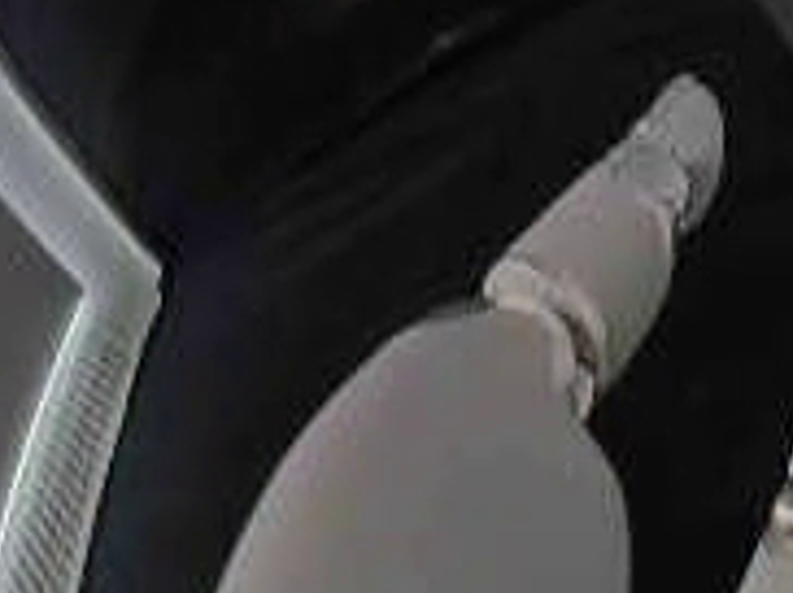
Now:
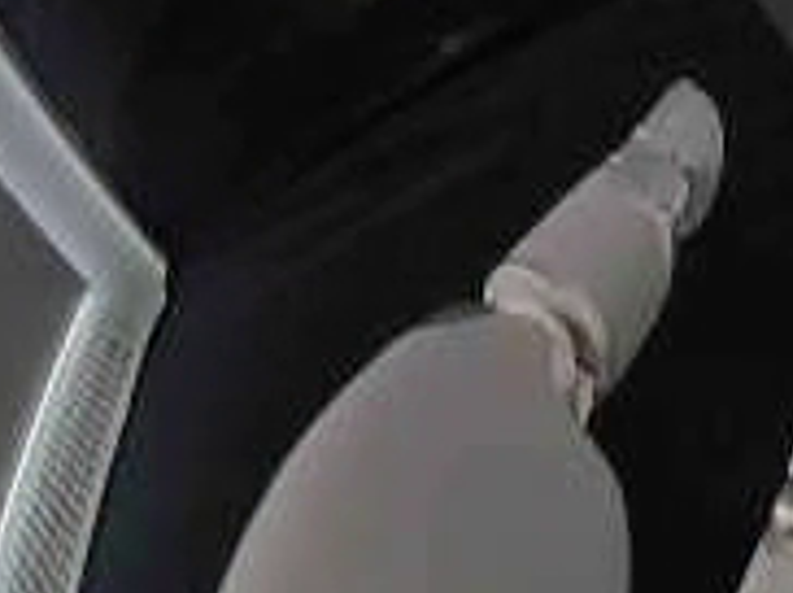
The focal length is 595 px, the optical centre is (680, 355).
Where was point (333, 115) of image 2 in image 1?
[327, 114]
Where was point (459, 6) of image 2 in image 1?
[452, 3]
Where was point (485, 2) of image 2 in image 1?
out of view
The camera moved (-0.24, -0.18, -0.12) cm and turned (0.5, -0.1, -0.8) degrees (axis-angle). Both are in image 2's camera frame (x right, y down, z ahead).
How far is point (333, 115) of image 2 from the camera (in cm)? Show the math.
Match in image 1: (327, 114)
Lens distortion: too large to triangulate
Depth ~ 127.4 cm
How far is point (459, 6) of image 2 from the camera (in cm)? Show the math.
Match in image 1: (452, 3)
Lens distortion: too large to triangulate
Depth ~ 125.1 cm
